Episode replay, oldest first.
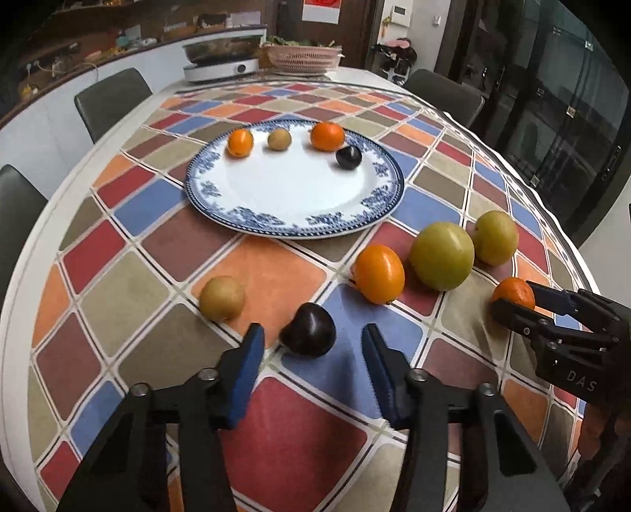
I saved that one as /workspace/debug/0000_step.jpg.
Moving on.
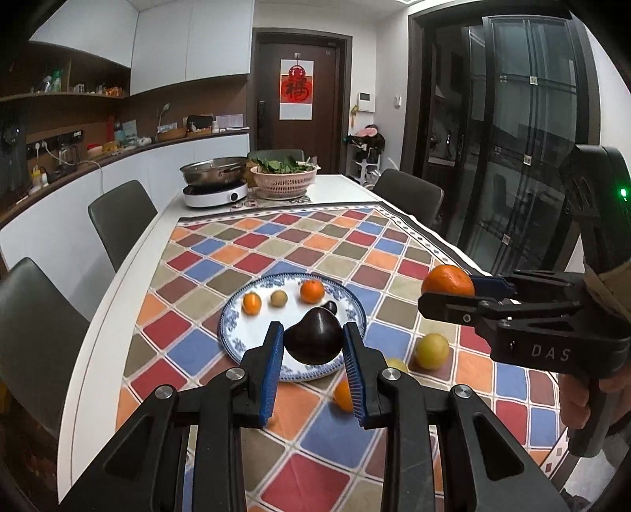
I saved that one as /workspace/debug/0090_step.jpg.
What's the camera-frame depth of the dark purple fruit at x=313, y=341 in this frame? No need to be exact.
The depth is 11 cm.
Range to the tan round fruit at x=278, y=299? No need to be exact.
Maybe 38 cm.
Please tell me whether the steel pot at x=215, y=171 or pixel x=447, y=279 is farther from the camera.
That's the steel pot at x=215, y=171.
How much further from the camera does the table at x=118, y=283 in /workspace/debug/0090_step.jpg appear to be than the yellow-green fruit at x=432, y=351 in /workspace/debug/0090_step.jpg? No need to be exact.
Around 14 cm, I think.
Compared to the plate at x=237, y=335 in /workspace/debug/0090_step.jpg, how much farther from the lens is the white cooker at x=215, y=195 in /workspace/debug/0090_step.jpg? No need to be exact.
About 41 cm further away.
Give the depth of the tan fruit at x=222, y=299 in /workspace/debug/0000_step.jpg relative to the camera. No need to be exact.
12 cm from the camera.
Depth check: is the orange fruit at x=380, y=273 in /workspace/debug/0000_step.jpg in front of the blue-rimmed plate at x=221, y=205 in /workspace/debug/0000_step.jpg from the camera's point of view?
Yes.
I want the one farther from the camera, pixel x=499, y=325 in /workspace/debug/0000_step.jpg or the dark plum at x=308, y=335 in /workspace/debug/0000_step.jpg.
The farther one is pixel x=499, y=325 in /workspace/debug/0000_step.jpg.
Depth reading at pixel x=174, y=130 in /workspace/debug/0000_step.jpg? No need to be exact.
Looks like 30 cm.
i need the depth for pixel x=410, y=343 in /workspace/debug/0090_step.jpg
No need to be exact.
That's 33 cm.
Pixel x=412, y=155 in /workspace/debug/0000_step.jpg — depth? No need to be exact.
Estimated at 29 cm.
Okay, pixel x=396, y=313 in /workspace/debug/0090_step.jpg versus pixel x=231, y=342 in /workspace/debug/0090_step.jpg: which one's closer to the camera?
Pixel x=231, y=342 in /workspace/debug/0090_step.jpg, it seems.
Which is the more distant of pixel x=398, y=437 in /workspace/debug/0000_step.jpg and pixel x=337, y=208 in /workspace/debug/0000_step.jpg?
The more distant is pixel x=337, y=208 in /workspace/debug/0000_step.jpg.
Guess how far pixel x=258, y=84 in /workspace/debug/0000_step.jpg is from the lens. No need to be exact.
Its depth is about 48 cm.
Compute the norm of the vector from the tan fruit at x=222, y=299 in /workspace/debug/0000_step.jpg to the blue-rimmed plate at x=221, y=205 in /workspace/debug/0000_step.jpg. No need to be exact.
They're about 9 cm apart.
